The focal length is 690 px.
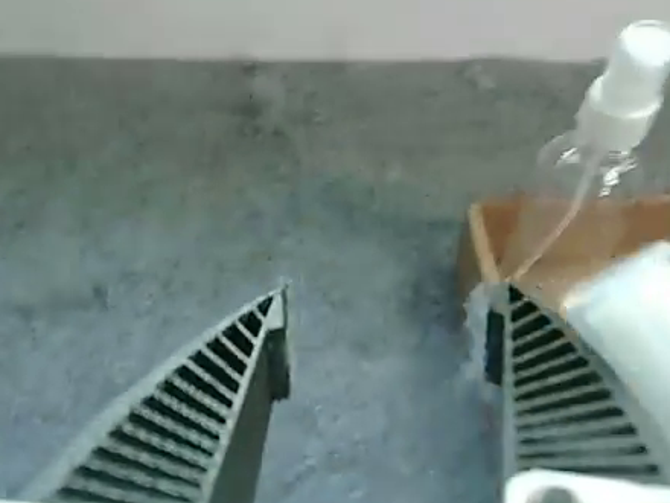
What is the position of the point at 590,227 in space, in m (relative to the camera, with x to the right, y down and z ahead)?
(0.097, -0.009, 0.263)

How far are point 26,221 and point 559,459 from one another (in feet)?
1.04

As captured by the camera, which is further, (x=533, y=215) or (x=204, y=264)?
(x=204, y=264)

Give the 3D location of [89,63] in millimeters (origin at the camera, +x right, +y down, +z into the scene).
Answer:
(-158, -121, 433)

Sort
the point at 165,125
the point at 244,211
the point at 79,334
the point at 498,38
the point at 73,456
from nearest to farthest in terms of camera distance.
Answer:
the point at 73,456
the point at 79,334
the point at 244,211
the point at 165,125
the point at 498,38

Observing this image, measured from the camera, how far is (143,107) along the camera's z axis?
1.330 feet

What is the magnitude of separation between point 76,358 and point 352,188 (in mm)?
162

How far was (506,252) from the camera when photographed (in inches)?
11.88

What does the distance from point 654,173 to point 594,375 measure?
0.33 meters

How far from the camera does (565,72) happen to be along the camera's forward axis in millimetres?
451

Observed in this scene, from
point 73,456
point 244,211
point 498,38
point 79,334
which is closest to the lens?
point 73,456

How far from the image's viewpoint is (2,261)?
32.4cm

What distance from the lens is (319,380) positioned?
291 mm

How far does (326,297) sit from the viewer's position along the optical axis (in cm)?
32.0

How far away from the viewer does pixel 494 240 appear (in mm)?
322

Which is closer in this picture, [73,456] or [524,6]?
[73,456]

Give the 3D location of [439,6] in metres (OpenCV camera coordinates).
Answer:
(0.066, -0.154, 0.428)

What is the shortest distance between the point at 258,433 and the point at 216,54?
0.37 metres

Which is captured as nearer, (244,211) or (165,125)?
(244,211)

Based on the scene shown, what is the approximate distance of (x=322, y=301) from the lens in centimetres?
31.8

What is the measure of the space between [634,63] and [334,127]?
0.21 m

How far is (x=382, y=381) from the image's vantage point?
0.29m

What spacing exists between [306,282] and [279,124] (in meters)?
0.12
